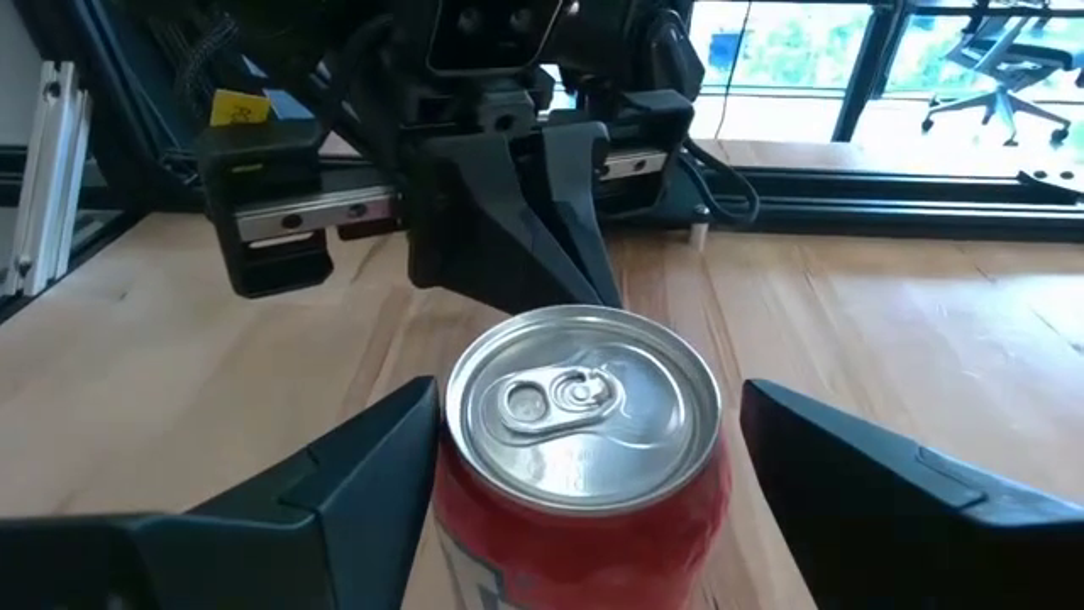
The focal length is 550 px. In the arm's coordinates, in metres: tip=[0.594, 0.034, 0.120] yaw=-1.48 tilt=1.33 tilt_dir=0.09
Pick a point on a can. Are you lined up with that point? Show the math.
Can: at (581, 492)
Where the gripper would land if lowered vertically: (605, 400)
Offset right in the image: about -0.005 m
Offset up in the image: about -0.021 m
Image right, in the arm's axes = (cos(yaw), sin(yaw)) = (cos(-1.48), sin(-1.48)) = (0.091, -0.996)
Image up, in the arm's axes = (-sin(yaw), cos(yaw)) = (0.996, 0.091)
Move = offset right * image right + offset up * image up = -0.005 * (0.091, -0.996) + (-0.021) * (0.996, 0.091) = (-0.021, 0.003) m
Goal = tip + move = (0.594, 0.034) + (-0.021, 0.003) = (0.573, 0.037) m
Length of the move = sqrt((-0.021)^2 + 0.003^2) = 0.021 m
Lined up (within 0.02 m)? 0.021 >= 0.02, so no
